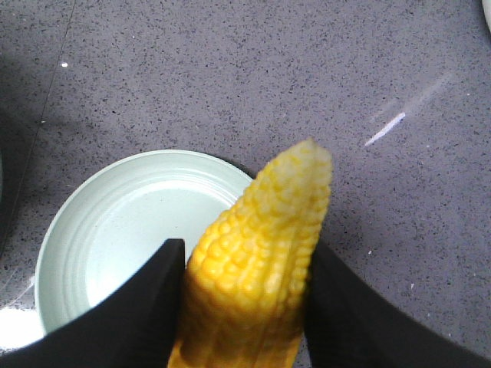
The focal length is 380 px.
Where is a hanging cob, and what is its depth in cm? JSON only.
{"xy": [257, 238], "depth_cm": 9.7}
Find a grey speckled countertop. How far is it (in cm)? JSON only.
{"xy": [231, 77], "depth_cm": 37.8}
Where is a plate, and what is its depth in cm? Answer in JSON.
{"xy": [116, 231], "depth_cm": 32.1}
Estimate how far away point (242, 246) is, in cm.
9.7
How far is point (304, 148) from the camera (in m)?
0.100
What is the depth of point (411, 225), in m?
0.361
